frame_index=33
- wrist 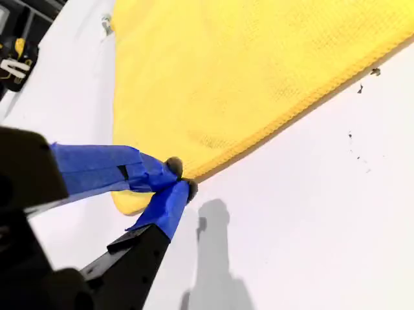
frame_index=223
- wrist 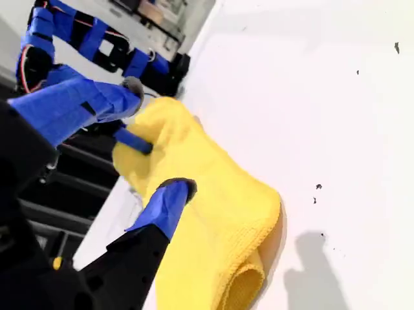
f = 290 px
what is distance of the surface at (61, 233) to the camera around 1.065 meters
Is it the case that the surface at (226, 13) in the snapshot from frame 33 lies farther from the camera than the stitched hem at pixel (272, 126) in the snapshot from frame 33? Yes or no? yes
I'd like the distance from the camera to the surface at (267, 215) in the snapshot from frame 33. around 0.133 meters
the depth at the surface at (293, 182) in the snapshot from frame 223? around 0.184 meters
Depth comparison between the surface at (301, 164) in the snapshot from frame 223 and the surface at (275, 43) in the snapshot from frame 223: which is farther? the surface at (275, 43) in the snapshot from frame 223
